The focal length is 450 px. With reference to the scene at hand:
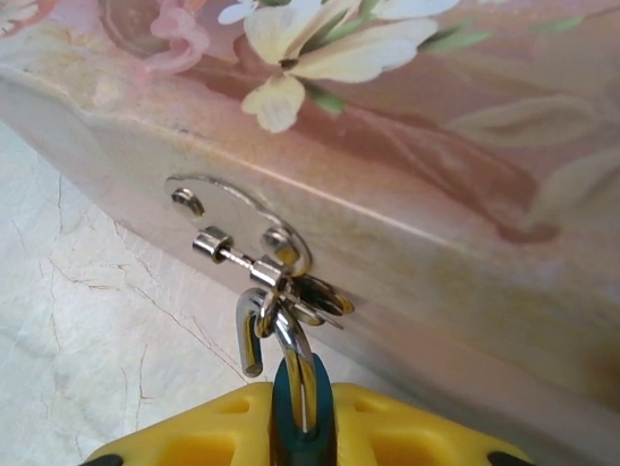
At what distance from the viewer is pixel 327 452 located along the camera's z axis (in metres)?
0.075

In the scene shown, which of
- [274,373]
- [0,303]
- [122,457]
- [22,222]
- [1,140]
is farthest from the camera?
[1,140]

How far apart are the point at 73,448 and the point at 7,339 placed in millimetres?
53

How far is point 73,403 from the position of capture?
13.3 centimetres

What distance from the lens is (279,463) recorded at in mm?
79

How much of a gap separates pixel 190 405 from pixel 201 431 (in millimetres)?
58

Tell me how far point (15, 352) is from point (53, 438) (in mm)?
38

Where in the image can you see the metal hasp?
(277, 259)

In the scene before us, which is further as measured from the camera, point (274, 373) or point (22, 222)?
point (22, 222)

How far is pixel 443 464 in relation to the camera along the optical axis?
0.067m

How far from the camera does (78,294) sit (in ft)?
0.509

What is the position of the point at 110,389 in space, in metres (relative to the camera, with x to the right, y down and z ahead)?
(-0.061, 0.048, 0.133)

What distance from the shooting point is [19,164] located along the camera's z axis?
206mm

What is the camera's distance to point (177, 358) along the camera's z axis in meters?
0.132

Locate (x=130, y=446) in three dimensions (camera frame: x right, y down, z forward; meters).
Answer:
(-0.027, 0.032, 0.066)

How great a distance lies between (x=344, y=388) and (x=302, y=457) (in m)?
0.016

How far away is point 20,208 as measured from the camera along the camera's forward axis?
18.9 cm

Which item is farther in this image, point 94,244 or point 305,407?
point 94,244
